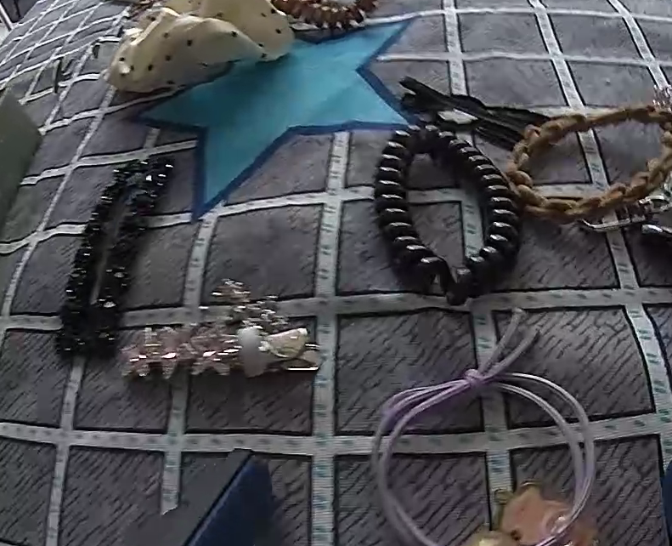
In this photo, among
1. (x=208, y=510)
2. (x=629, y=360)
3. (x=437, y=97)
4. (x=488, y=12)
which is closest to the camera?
(x=208, y=510)

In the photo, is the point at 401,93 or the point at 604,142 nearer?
the point at 604,142

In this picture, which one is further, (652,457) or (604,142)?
(604,142)

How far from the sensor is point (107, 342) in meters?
0.156

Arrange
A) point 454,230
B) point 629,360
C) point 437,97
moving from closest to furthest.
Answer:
point 629,360, point 454,230, point 437,97

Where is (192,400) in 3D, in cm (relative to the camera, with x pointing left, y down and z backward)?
(4.1, 3.4, -14.0)

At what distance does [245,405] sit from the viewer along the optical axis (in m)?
0.135

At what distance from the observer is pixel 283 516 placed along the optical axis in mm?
117

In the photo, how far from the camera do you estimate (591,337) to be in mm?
123

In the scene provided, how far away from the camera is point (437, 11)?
0.225 metres

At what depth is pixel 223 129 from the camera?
20.3cm

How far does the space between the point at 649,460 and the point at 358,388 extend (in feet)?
0.246

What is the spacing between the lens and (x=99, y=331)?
158 mm

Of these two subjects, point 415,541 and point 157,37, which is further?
point 157,37

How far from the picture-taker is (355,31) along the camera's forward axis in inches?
8.91

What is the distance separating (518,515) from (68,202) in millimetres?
202

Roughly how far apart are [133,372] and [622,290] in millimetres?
143

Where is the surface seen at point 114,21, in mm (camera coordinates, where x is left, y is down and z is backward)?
(160, -168, -308)

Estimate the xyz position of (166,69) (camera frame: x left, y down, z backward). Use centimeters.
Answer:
(7.3, -8.2, -19.8)

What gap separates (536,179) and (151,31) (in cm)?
16.7

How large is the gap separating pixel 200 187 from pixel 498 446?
134 mm

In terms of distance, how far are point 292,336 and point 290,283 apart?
0.90 inches

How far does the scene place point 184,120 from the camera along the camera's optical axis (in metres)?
0.213
